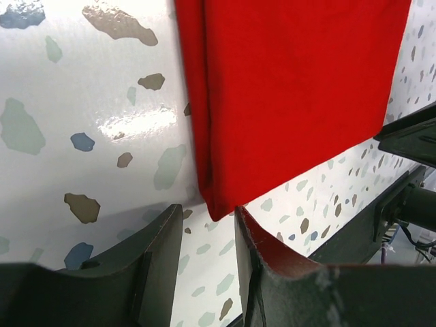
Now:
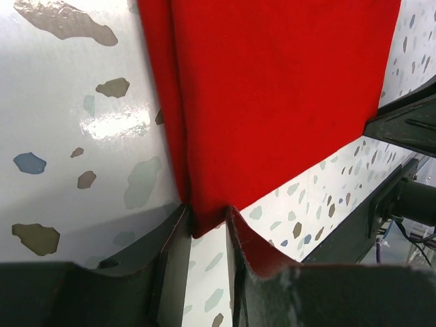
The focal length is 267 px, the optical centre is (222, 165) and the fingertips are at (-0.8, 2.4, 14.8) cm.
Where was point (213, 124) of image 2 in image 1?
[234, 117]
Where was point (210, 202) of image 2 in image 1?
[228, 189]
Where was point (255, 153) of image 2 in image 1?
[269, 147]
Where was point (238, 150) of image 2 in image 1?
[254, 142]
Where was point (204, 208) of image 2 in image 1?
[223, 194]
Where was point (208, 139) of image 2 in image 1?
[228, 131]
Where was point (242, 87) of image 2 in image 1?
[260, 86]
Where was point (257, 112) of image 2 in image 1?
[272, 109]
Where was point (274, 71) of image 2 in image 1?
[288, 74]
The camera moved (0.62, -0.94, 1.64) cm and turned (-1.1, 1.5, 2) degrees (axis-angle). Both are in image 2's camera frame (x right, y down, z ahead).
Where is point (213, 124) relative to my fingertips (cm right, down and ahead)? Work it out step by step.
Same point in image 1: (234, 117)
Lens distortion: small
Corrected for the turn = (234, 117) rotated by (1.1, -1.5, -2) degrees = (225, 111)
Disparity in y = 111 - 124 = -13 px
Pixels from centre = 111 - 165 = -54 px
Depth = (focal length × move down - pixels from centre × move ahead) / disparity = (267 × (-0.94) - (-54) × 1.64) / (-13) = (-250.98 - (-88.56)) / (-13) = -162.42 / (-13) = 12.5 cm
Right of the camera = (x - centre x) × depth / focal length = (213 - 222) × 12.5 / 267 = -0.4 cm
Down from the camera = (y - centre y) × depth / focal length = (124 - 165) × 12.5 / 267 = -1.9 cm
Offset = (right, down, depth) - fingertips = (-0.4, -1.9, 12.5) - (-0.8, 2.4, 14.8) = (0.4, -4.3, -2.3) cm
Is that point where the fingertips would close? no
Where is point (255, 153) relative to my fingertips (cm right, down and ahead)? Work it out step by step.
Same point in image 1: (269, 147)
Lens distortion: small
Corrected for the turn = (269, 147) rotated by (1.1, -1.5, -2) degrees = (261, 140)
Disparity in y = 140 - 153 = -13 px
Pixels from centre = 140 - 165 = -25 px
Depth = (focal length × move down - pixels from centre × move ahead) / disparity = (267 × (-0.94) - (-25) × 1.64) / (-13) = (-250.98 - (-41)) / (-13) = -209.98 / (-13) = 16.2 cm
Right of the camera = (x - centre x) × depth / focal length = (255 - 222) × 16.2 / 267 = 2.0 cm
Down from the camera = (y - centre y) × depth / focal length = (153 - 165) × 16.2 / 267 = -0.7 cm
Offset = (right, down, depth) - fingertips = (2.0, -0.7, 16.2) - (-0.8, 2.4, 14.8) = (2.8, -3.1, 1.4) cm
Is that point where the fingertips would close? no
